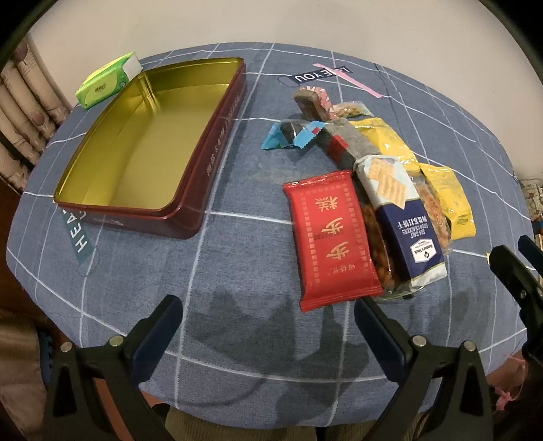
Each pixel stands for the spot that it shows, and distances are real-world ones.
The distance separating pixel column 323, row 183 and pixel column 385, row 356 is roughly 13.6 cm.
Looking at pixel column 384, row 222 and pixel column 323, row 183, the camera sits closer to pixel column 384, row 222.
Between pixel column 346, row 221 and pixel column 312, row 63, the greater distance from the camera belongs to pixel column 312, row 63.
